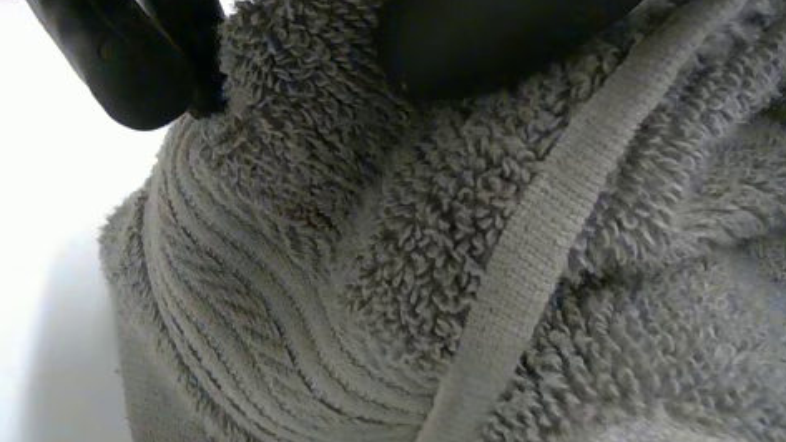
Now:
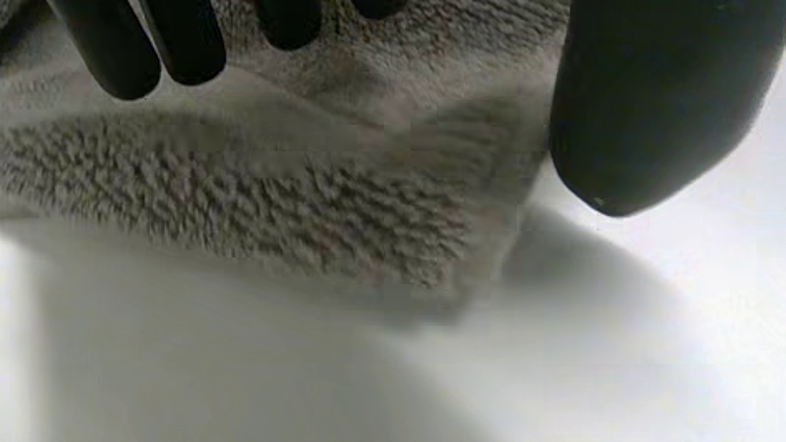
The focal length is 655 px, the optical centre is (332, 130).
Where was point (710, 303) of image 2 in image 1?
out of view
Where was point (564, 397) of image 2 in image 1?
out of view
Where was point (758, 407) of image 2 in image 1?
out of view
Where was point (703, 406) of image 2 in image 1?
out of view
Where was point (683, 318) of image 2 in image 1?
out of view
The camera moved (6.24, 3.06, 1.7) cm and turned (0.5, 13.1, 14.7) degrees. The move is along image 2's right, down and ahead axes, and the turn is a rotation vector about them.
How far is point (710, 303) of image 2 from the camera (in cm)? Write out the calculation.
Match in image 1: out of view, so can't triangulate
Estimated depth ~ 21.4 cm
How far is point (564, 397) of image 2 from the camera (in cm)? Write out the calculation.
Match in image 1: out of view, so can't triangulate
Estimated depth ~ 20.3 cm
